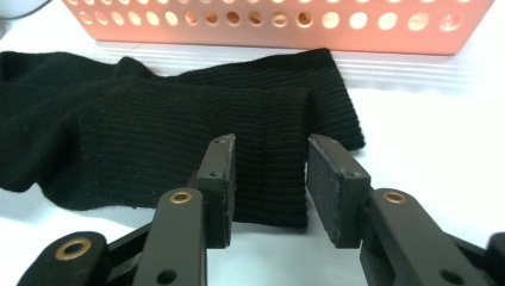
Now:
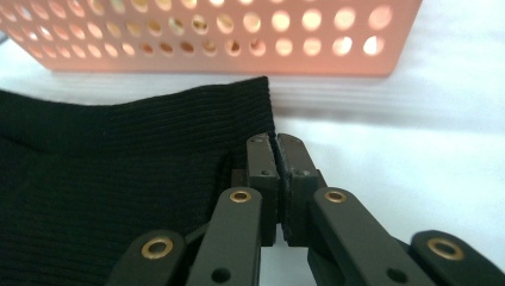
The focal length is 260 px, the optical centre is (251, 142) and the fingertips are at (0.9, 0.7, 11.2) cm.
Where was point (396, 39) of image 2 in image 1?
[473, 17]
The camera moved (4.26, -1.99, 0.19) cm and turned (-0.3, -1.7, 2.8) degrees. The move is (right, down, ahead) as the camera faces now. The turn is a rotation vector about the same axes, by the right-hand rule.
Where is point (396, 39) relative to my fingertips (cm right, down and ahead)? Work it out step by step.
Match in image 1: (473, 17)
Lens distortion: small
Corrected for the turn = (473, 17) rotated by (0.3, 1.7, -2.8) degrees = (481, 1)
Parallax in x = 481 - 396 = 85 px
Pixels from centre = 481 - 251 = 230 px
Depth = (focal length × move right - pixels from centre × move ahead) / parallax = (260 × 4.26 - 230 × 0.19) / 85 = (1107.6 - 43.7) / 85 = 1063.9 / 85 = 12.5 cm
Right of the camera = (x - centre x) × depth / focal length = (396 - 251) × 12.5 / 260 = 7.0 cm
Down from the camera = (y - centre y) × depth / focal length = (39 - 142) × 12.5 / 260 = -5.0 cm
Offset = (right, down, depth) - fingertips = (7.0, -5.0, 12.5) - (0.9, 0.7, 11.2) = (6.1, -5.7, 1.3) cm
Would closing now pinch that exact spot? no
